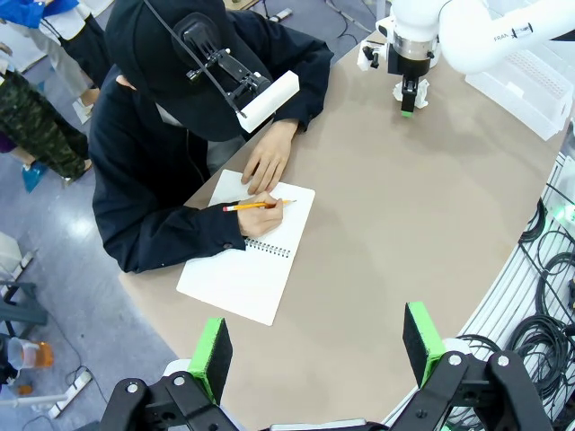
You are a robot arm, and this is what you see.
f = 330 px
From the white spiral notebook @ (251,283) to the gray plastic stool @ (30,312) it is 171.2 cm.
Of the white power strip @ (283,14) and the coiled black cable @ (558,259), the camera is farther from the white power strip.
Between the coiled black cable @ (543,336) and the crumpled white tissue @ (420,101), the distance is 65.4 cm.
